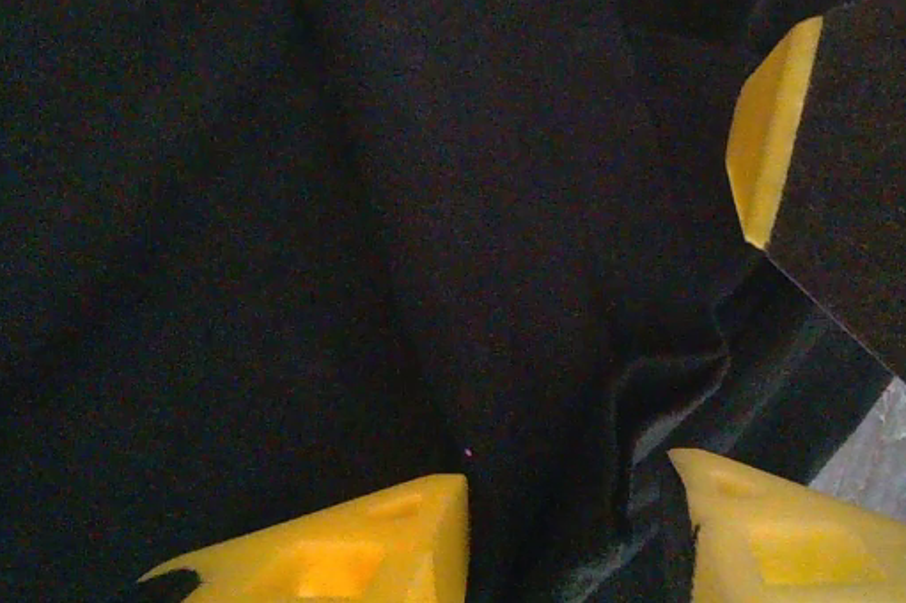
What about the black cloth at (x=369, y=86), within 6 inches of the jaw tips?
yes
